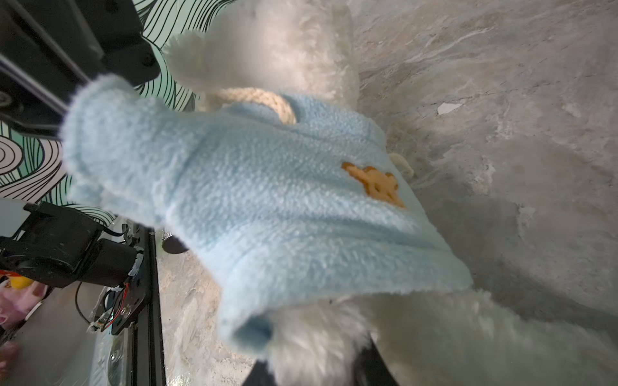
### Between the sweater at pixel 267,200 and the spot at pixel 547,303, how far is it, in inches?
6.5

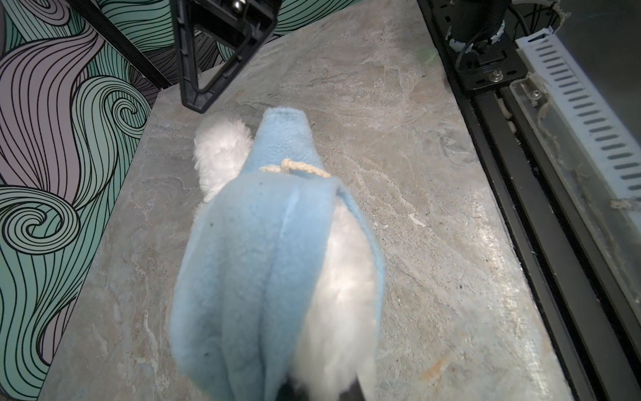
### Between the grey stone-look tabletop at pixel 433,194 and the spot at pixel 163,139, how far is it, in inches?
24.1

